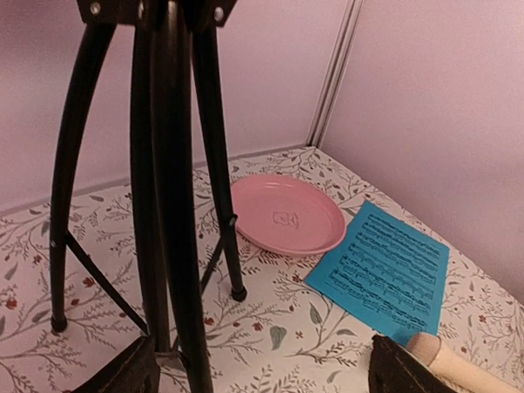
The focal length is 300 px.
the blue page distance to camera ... 17.0 inches
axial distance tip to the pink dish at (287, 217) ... 14.6 inches
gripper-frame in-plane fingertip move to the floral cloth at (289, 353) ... 1.1 inches right / 7.4 inches down
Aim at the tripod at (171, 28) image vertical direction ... Up
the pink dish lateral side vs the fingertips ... Right
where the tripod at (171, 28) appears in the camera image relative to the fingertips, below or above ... Above
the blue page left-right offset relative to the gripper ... 7.5 inches right
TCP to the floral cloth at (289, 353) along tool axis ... 5.4 inches
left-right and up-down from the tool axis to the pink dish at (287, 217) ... 1.6 inches right / 5.6 inches down
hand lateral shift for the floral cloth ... 1.1 inches right
